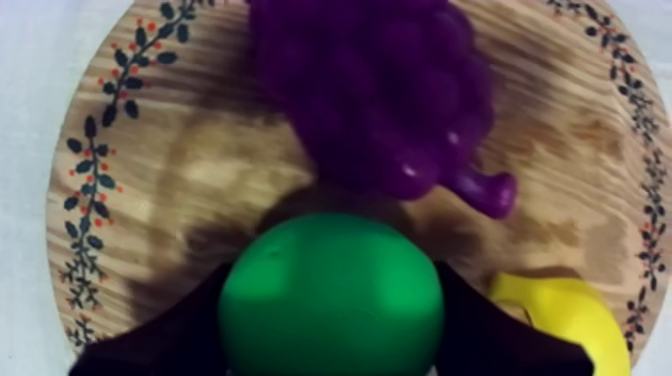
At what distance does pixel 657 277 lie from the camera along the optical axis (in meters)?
0.157

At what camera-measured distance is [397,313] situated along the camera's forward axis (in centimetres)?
9.2

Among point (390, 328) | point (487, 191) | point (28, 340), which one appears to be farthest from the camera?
point (28, 340)

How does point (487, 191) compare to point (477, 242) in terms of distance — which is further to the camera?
point (477, 242)

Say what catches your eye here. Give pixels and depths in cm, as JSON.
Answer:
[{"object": "green pear", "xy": [330, 301], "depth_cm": 9.0}, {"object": "round wooden board", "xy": [150, 190], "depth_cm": 13.0}, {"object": "banana", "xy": [560, 314], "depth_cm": 13.6}]

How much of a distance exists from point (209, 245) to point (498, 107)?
12.4 cm

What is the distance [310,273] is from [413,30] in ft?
0.219

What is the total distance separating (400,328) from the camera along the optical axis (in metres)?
0.091

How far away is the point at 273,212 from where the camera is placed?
140mm

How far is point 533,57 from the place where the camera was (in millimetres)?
143

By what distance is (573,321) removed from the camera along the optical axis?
133 millimetres

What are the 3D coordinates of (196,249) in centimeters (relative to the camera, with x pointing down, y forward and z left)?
(2.2, 13.6, 5.6)

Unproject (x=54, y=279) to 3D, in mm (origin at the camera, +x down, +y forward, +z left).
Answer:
(37, 123, 120)

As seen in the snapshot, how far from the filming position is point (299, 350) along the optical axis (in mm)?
89

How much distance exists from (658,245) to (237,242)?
0.674ft

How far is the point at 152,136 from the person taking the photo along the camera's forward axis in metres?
0.128

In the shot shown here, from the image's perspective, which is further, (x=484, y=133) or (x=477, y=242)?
(x=477, y=242)

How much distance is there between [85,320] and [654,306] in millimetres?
279
